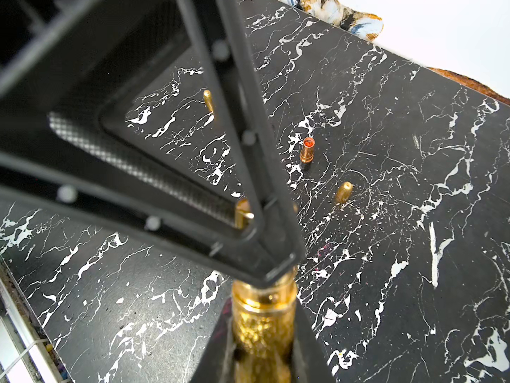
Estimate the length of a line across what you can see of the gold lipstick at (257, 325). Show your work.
Real size ≈ 1.8 cm
Endpoints: (232, 325), (294, 325)
Apparent size = 294 − 232 = 62 px
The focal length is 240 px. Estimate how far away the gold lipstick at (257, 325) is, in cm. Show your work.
Distance = focal length × real size ÷ apparent size = 240 × 1.8 ÷ 62 = 7.0 cm
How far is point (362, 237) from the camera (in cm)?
33.5
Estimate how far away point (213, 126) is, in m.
0.43
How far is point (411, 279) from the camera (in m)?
0.31
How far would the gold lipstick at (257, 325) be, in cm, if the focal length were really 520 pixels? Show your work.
Distance = focal length × real size ÷ apparent size = 520 × 1.8 ÷ 62 = 15.1 cm
